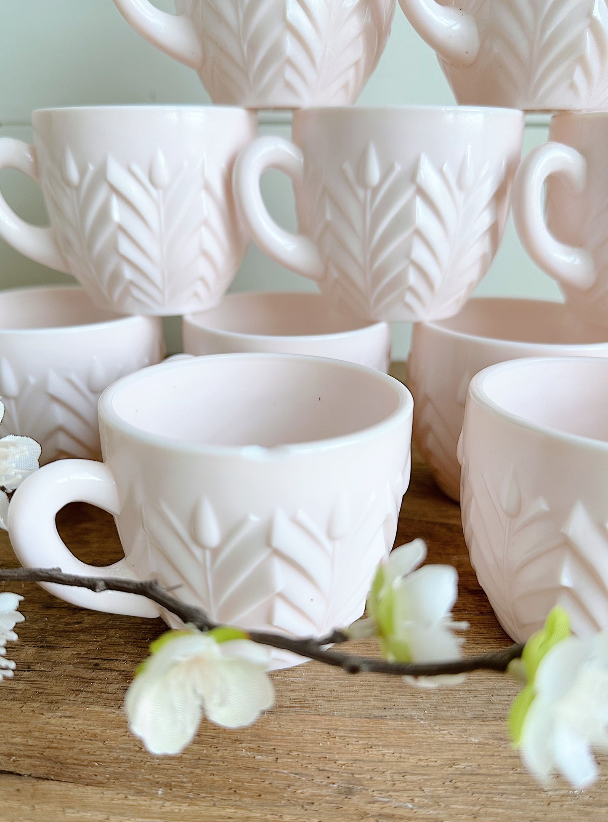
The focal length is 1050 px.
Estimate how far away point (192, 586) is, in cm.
27.0
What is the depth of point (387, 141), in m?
0.329
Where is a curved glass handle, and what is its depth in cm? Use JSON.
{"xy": [51, 545], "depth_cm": 27.5}
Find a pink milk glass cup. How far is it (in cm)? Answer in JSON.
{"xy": [236, 488], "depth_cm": 25.5}
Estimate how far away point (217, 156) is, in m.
0.354
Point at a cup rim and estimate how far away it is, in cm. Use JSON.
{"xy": [256, 450], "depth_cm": 25.6}
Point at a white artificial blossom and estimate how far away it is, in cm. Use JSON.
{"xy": [197, 687], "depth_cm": 21.1}
